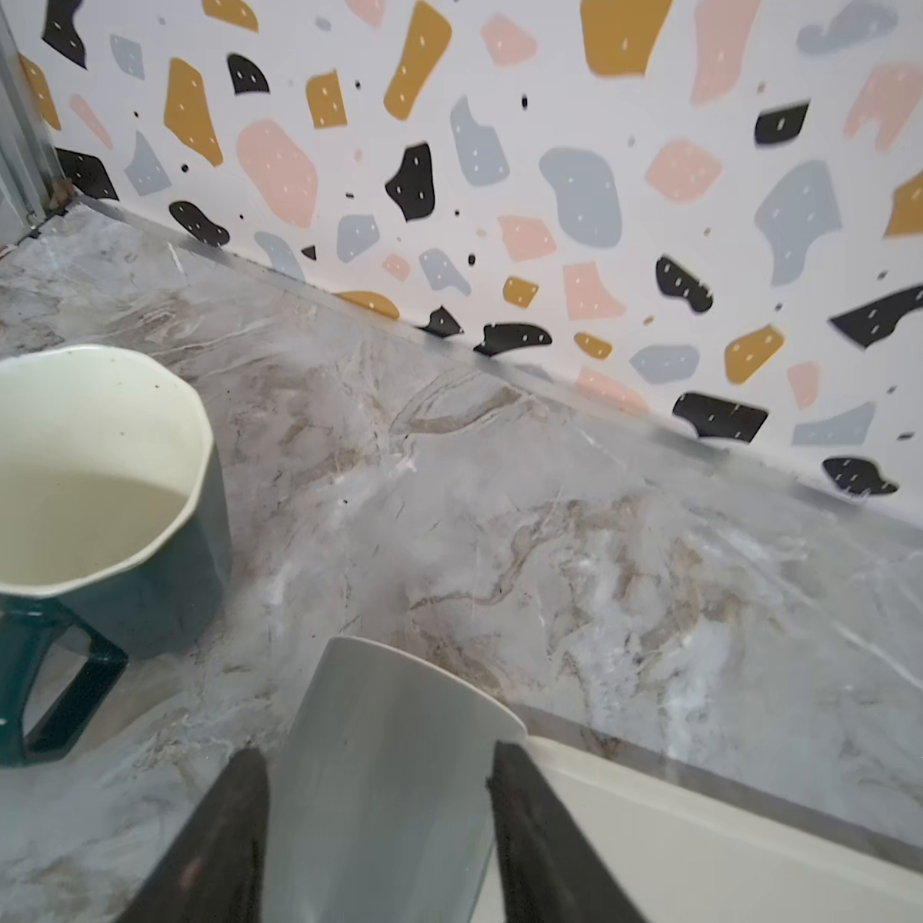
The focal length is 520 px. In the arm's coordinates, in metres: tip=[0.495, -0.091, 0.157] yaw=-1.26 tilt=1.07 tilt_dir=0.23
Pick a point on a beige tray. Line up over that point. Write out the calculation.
Beige tray: at (704, 863)
Where the gripper would land: (332, 818)
Gap right in the picture ≈ 0.157 m
Gap up in the picture ≈ -0.014 m
Picture right, in the arm's axes = (cos(yaw), sin(yaw)) = (cos(-1.26), sin(-1.26)) = (0.306, -0.952)
Picture up, in the arm's axes = (-sin(yaw), cos(yaw)) = (0.952, 0.306)
Move = gap right × picture right + gap up × picture up = 0.157 × (0.306, -0.952) + (-0.014) × (0.952, 0.306) = (0.035, -0.154) m
New position = tip + move = (0.495, -0.091) + (0.035, -0.154) = (0.530, -0.245) m
Length of the move = √(0.035² + (-0.154)²) = 0.158 m
Lined up before the move (within 0.02 m)? 0.158 ≥ 0.02, so no
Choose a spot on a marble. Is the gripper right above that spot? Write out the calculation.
Marble: at (744, 632)
Where the gripper would land: (332, 818)
Gap right in the picture ≈ 0.216 m
Gap up in the picture ≈ 0.082 m
Picture right, in the arm's axes = (cos(yaw), sin(yaw)) = (cos(-1.26), sin(-1.26)) = (0.306, -0.952)
Picture up, in the arm's axes = (-sin(yaw), cos(yaw)) = (0.952, 0.306)
Move = gap right × picture right + gap up × picture up = 0.216 × (0.306, -0.952) + 0.082 × (0.952, 0.306) = (0.144, -0.181) m
New position = tip + move = (0.495, -0.091) + (0.144, -0.181) = (0.639, -0.272) m
Length of the move = √(0.144² + (-0.181)²) = 0.231 m
Lined up (within 0.02 m)? 0.231 ≥ 0.02, so no
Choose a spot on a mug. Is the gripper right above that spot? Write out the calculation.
Mug: at (63, 482)
Where the gripper would land: (332, 818)
Gap right in the picture ≈ -0.112 m
Gap up in the picture ≈ 0.098 m
Picture right, in the arm's axes = (cos(yaw), sin(yaw)) = (cos(-1.26), sin(-1.26)) = (0.306, -0.952)
Picture up, in the arm's axes = (-sin(yaw), cos(yaw)) = (0.952, 0.306)
Move = gap right × picture right + gap up × picture up = -0.112 × (0.306, -0.952) + 0.098 × (0.952, 0.306) = (0.059, 0.137) m
New position = tip + move = (0.495, -0.091) + (0.059, 0.137) = (0.554, 0.046) m
Length of the move = √(0.059² + 0.137²) = 0.149 m
Lined up (within 0.02 m)? 0.149 ≥ 0.02, so no
